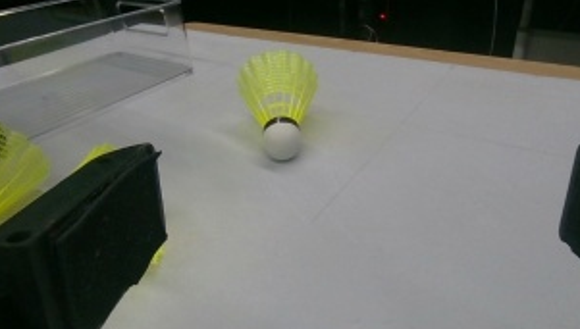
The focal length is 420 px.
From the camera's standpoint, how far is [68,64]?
35.7 centimetres

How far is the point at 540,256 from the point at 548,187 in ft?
0.207

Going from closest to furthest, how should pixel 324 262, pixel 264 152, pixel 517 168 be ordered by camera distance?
pixel 324 262 < pixel 517 168 < pixel 264 152

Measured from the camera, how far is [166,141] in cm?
33.5

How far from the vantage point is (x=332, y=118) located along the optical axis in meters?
0.345

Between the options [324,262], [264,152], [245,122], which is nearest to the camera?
[324,262]

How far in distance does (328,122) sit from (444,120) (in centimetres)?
9.3

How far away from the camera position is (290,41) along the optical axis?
1.801ft

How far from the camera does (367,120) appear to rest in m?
0.335

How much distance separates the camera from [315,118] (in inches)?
13.68

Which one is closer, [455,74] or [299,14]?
[455,74]

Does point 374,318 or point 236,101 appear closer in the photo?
point 374,318

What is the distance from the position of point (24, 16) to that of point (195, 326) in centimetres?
40.0

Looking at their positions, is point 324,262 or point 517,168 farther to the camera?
point 517,168

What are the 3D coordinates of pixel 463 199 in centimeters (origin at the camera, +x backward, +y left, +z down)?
(-24.2, -10.4, 2.1)

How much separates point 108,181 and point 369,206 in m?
0.189

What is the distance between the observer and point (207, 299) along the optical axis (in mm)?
201

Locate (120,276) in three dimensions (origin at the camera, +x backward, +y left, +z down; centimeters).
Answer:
(-7.6, 2.9, 1.9)

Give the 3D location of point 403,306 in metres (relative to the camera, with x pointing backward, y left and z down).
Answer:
(-0.186, -0.051, 0.064)

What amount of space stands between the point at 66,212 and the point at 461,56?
0.479 meters

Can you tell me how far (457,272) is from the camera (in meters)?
0.198

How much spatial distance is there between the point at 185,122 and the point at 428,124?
20.0 cm

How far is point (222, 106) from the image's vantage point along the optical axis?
15.07 inches
